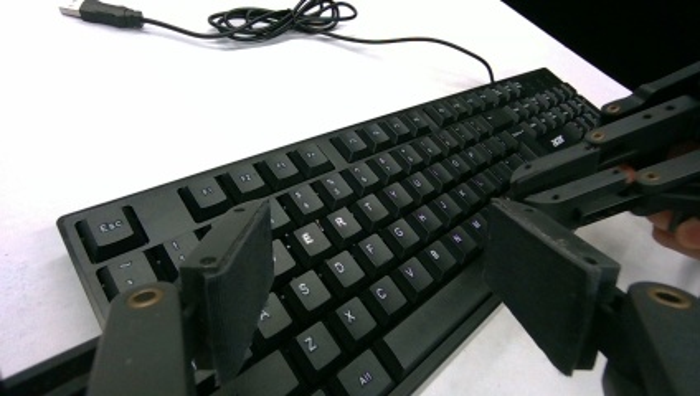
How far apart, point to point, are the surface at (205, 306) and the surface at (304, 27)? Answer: about 28cm
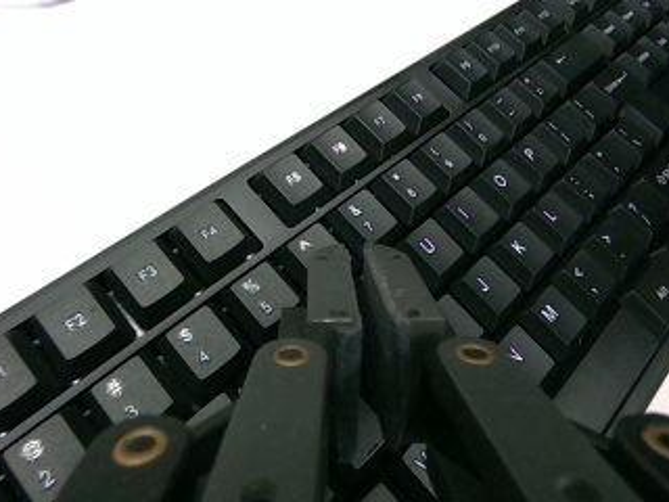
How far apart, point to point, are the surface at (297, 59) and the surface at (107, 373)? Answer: about 14cm
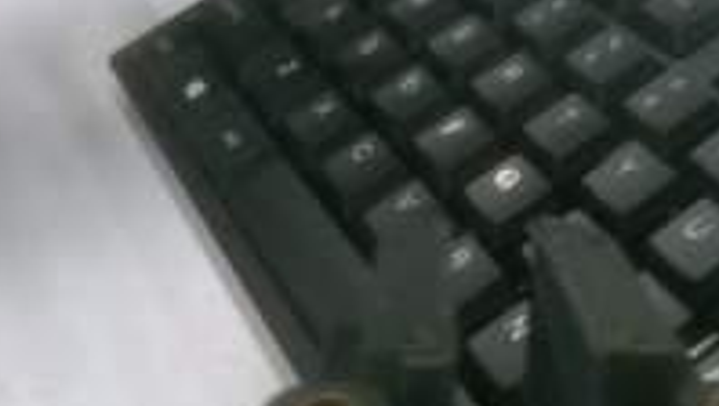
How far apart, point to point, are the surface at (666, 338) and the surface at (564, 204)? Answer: about 8cm
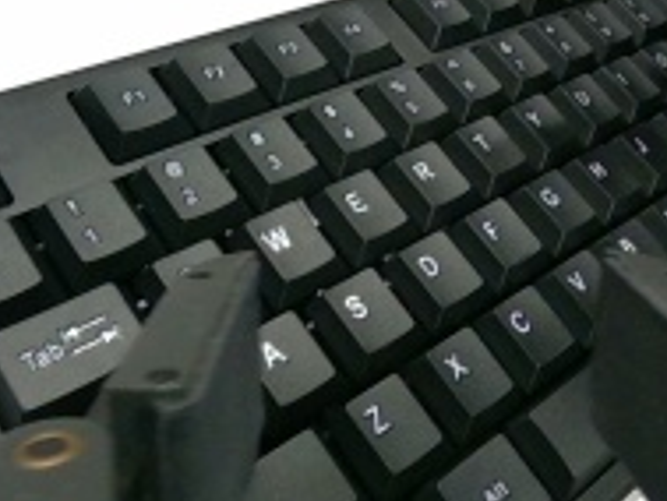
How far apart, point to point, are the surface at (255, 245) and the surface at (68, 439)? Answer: about 7cm
